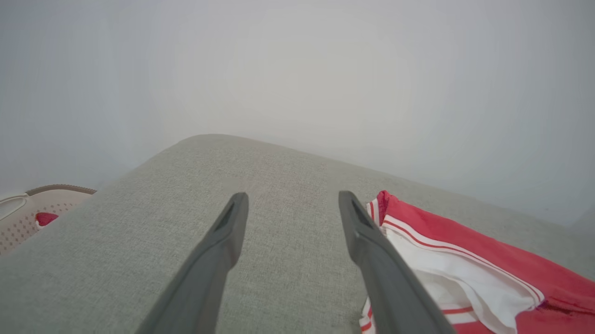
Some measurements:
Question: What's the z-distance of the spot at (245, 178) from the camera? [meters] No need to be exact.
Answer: 0.33m

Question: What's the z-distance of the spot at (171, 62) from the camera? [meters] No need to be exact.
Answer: 0.58m

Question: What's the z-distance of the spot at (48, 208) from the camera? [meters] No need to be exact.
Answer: 0.55m

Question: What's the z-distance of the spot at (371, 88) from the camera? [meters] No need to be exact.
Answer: 0.52m

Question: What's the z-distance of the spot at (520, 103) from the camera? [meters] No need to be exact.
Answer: 0.48m

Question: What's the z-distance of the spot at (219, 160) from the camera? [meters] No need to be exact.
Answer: 0.37m

